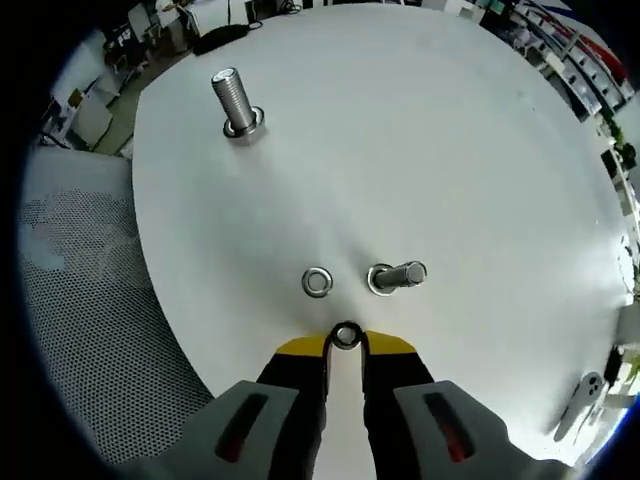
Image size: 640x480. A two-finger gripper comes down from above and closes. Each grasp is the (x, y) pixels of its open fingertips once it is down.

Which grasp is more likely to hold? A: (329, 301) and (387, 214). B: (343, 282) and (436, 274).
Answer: B

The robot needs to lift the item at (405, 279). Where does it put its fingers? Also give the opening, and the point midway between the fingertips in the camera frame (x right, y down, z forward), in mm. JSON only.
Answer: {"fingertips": [[365, 323], [417, 234]], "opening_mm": 54, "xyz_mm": [29, 19, 102]}

